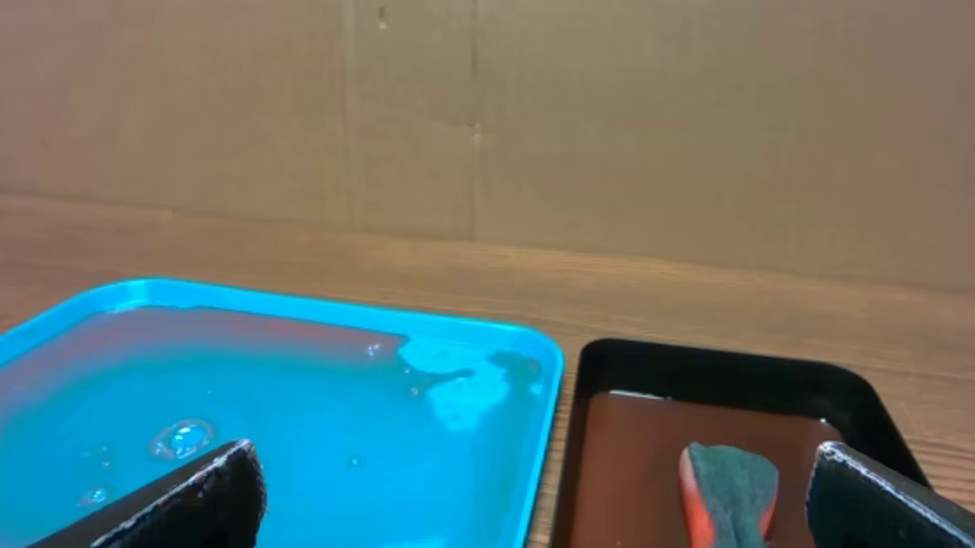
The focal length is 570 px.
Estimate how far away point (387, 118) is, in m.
0.63
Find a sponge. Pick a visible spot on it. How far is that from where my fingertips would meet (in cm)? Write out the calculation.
Where the fingertips would meet: pixel (531, 472), depth ≈ 9.5 cm
Sponge: pixel (726, 476), depth ≈ 31.8 cm
Forward = object depth − fingertip depth = 31.8 − 9.5 = 22.3 cm
Right of the fingertips ≈ 10.9 cm
Down from the fingertips ≈ 8.5 cm
Distance = √(forward² + right² + down²) = √(22.3² + 10.9² + 8.5²) = 26.2 cm
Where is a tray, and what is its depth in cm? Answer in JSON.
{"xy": [164, 367], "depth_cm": 41.7}
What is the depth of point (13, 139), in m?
0.72
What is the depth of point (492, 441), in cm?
36.1
